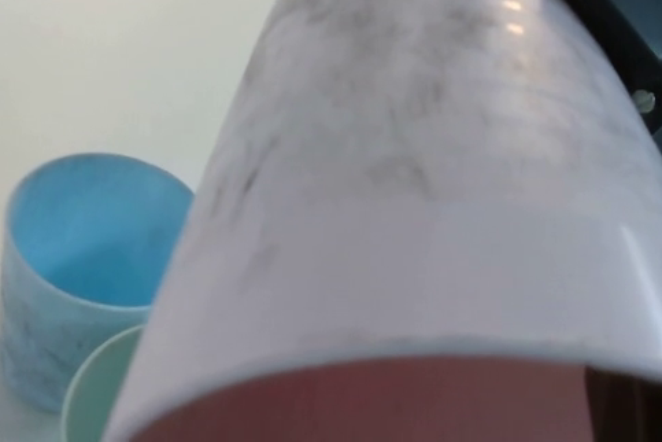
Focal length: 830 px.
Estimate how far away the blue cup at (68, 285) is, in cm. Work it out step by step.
Physical size ≈ 11.3 cm
Opposite edges: (26, 401), (117, 155)
Apparent size = √((117 - 26)² + (401 - 155)²) = 262 px
Distance = focal length × physical size / apparent size = 830 × 11.3 / 262 = 35.8 cm
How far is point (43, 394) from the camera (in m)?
0.352
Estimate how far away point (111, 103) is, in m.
0.549
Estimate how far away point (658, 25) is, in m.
0.151
